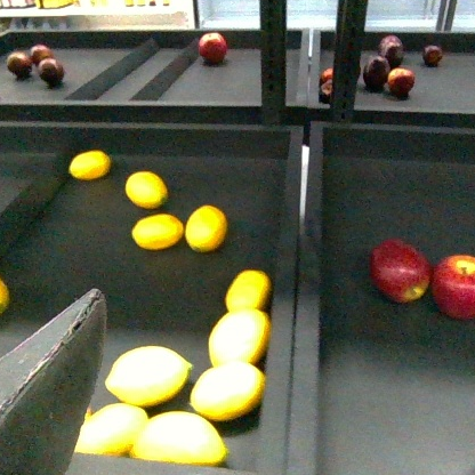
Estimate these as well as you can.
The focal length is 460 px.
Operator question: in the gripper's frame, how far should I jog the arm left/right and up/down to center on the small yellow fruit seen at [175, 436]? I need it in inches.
The alignment correction needed for the small yellow fruit seen at [175, 436] in gripper coordinates is 3.4 in left and 13.4 in down.
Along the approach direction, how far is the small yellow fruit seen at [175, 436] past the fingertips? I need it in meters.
Along where the gripper points, the separation between its tips and the small yellow fruit seen at [175, 436] is 0.190 m.
